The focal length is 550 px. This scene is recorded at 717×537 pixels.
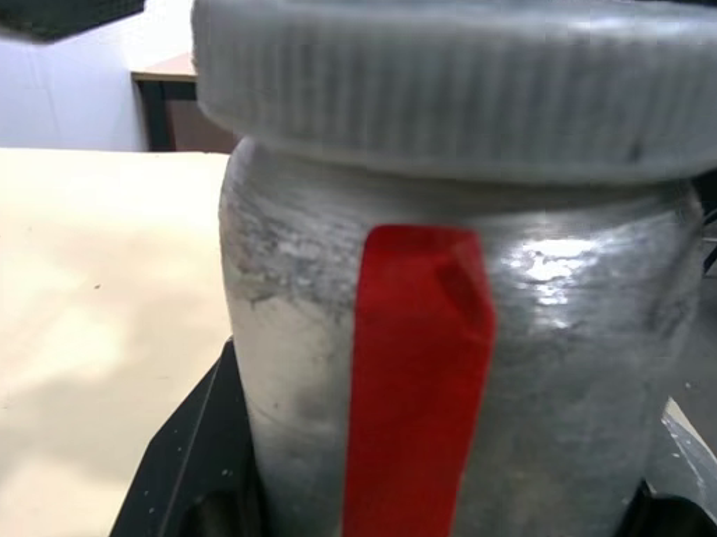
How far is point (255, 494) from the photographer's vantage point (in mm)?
61

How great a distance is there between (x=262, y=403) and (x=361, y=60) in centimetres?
3.5

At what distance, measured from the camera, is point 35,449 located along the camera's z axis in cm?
26.4

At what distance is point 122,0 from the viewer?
6.5cm

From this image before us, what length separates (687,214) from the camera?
0.060 meters

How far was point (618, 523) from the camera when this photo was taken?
0.059m

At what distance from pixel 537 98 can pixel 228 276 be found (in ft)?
0.117

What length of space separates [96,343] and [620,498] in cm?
34.3

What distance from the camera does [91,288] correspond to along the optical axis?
40.2 cm

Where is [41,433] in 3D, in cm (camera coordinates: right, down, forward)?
(-16.0, 8.3, 27.4)

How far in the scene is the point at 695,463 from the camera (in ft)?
0.201

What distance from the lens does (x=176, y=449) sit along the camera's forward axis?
62 millimetres

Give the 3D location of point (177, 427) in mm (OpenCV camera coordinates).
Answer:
(-22, 19, 65)

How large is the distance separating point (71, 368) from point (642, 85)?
340 mm

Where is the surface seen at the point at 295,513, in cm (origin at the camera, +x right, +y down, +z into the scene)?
(-0.7, 2.7, 5.9)

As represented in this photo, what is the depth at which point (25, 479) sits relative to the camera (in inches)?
9.76
